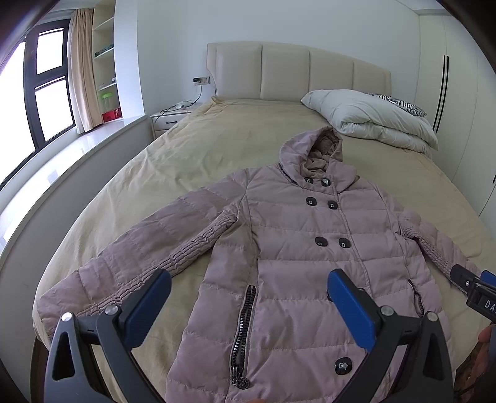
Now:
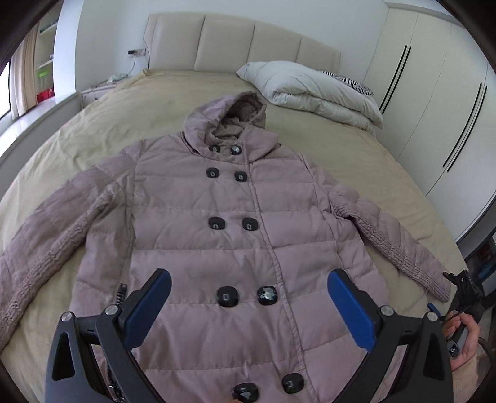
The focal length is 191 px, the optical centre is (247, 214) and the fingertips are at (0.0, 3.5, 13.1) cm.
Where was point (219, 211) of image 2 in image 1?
[321, 232]
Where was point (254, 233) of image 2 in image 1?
[349, 249]
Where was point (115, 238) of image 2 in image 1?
[244, 250]
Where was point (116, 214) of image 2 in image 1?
[242, 231]
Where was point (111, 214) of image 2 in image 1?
[237, 230]
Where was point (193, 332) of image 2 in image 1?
[311, 320]
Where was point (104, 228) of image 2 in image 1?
[233, 242]
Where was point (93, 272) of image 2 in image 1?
[224, 275]
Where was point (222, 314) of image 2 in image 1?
[332, 306]
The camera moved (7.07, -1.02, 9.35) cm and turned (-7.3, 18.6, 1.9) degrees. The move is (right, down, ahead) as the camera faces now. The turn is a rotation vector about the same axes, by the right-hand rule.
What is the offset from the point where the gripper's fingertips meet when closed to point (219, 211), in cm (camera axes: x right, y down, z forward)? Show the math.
Match in image 1: (321, 232)
Lens distortion: too large to triangulate
Depth by eye ~ 29.8 cm
Right of the camera = (x - centre x) * depth / focal length = (219 - 247) * 29.8 / 191 = -4.4 cm
Down from the camera = (y - centre y) * depth / focal length = (211 - 214) * 29.8 / 191 = -0.5 cm
From the fingertips = (right, down, depth) - fingertips = (-4.4, -0.5, 29.8) - (0.0, 3.5, 13.1) = (-4.4, -4.0, 16.7) cm
Would closing now pinch that exact spot? no
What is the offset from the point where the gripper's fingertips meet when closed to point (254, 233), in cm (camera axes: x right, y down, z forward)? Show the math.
Match in image 1: (349, 249)
Lens distortion: too large to triangulate
Depth by eye ~ 28.2 cm
Right of the camera = (x - centre x) * depth / focal length = (254 - 247) * 28.2 / 191 = 1.0 cm
Down from the camera = (y - centre y) * depth / focal length = (233 - 214) * 28.2 / 191 = 2.8 cm
From the fingertips = (right, down, depth) - fingertips = (1.0, 2.8, 28.2) - (0.0, 3.5, 13.1) = (1.0, -0.7, 15.1) cm
Would closing now pinch that exact spot? no
